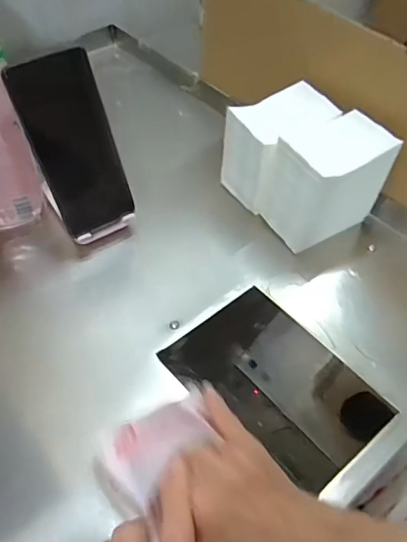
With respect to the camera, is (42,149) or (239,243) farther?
(239,243)

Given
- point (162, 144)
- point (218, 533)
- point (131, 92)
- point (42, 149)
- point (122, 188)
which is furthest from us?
point (131, 92)

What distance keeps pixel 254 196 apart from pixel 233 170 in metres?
0.043

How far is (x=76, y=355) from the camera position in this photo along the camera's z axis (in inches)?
19.17

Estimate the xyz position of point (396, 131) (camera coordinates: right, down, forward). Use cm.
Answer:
(19.0, -13.7, 45.2)

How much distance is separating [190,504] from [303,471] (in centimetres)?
21.6

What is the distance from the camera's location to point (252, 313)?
1.825ft

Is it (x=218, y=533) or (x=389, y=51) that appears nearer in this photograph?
(x=218, y=533)

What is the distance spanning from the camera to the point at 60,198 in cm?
43.9

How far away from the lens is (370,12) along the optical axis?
116.5 cm

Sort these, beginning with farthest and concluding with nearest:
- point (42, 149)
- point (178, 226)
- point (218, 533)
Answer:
point (178, 226) > point (42, 149) > point (218, 533)

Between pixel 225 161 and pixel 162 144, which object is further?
pixel 162 144

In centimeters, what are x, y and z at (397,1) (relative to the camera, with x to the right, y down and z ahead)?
(45.6, -63.1, 110.4)

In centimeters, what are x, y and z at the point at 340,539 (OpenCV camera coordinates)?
(8.7, 17.0, 26.8)

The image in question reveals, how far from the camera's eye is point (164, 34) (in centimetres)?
79.3

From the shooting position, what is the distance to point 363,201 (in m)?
0.473

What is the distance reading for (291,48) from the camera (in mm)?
494

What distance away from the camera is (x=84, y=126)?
42.5 cm

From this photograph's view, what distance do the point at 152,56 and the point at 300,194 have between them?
406 mm

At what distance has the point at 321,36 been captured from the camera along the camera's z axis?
0.459 metres

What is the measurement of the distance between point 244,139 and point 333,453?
1.184 feet

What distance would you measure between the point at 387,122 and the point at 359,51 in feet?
0.235

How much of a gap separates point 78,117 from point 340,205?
0.264 m
